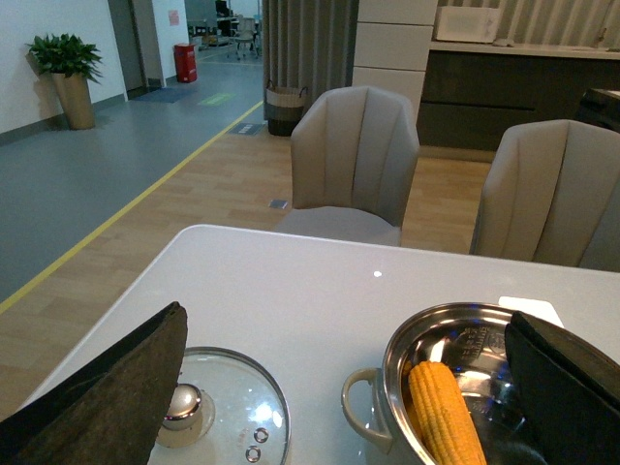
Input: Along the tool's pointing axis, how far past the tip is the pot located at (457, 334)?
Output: about 9.4 inches
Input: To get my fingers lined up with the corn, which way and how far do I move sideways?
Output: right by 4.4 inches
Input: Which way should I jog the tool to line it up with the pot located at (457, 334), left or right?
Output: right
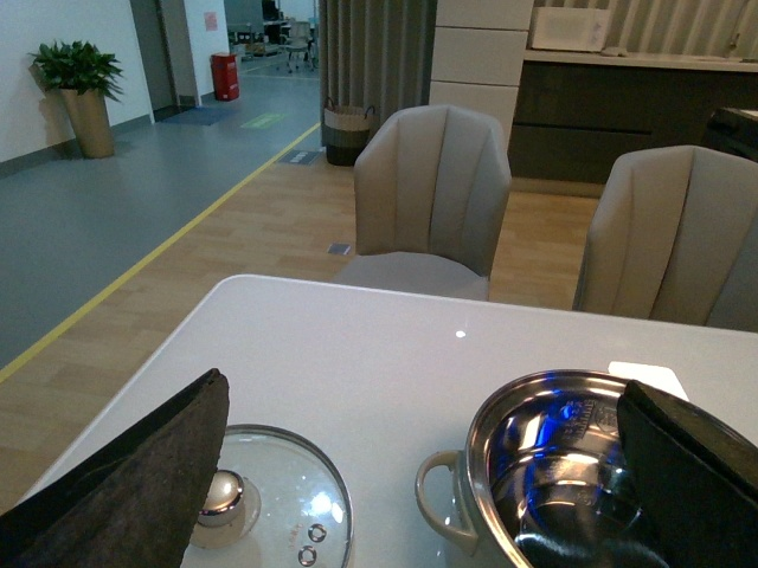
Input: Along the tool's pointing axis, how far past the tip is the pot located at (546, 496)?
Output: about 7.7 inches
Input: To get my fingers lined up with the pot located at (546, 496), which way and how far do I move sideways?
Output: right by 5.6 inches
